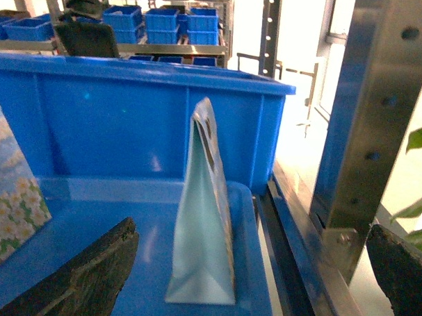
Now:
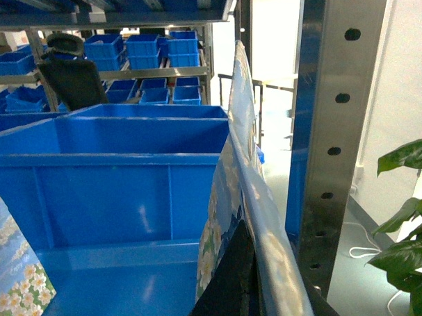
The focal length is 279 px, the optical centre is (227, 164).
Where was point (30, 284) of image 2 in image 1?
[21, 199]
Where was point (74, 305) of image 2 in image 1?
[69, 230]
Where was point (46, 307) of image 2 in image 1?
[38, 228]
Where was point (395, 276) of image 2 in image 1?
hidden
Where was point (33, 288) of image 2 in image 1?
[25, 204]
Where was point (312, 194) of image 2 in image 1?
[368, 99]
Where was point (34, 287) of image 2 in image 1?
[26, 204]
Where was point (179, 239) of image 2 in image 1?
hidden
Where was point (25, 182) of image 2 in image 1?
[25, 93]
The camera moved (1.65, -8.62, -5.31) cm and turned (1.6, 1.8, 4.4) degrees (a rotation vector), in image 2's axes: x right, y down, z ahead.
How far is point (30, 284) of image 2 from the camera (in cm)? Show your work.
Same point in image 1: (21, 199)
Lens distortion: small
With the camera's turn undone = (21, 199) rotated by (-1.6, -1.8, -4.4) degrees = (10, 224)
Parallax in y = 224 - 284 = -60 px
Pixels from centre = 224 - 164 = 60 px
Depth = (focal length * move down - pixels from centre * move ahead) / parallax = (279 * (-8.62) - 60 * (-5.31)) / (-60) = (-2404.98 - (-318.6)) / (-60) = -2086.38 / (-60) = 34.8 cm
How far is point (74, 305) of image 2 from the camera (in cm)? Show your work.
Same point in image 1: (69, 230)
Lens distortion: small
With the camera's turn undone = (69, 230) rotated by (-1.6, -1.8, -4.4) degrees = (62, 252)
Parallax in y = 252 - 305 = -53 px
Pixels from centre = 252 - 164 = 88 px
Depth = (focal length * move down - pixels from centre * move ahead) / parallax = (279 * (-8.62) - 88 * (-5.31)) / (-53) = (-2404.98 - (-467.28)) / (-53) = -1937.7 / (-53) = 36.6 cm
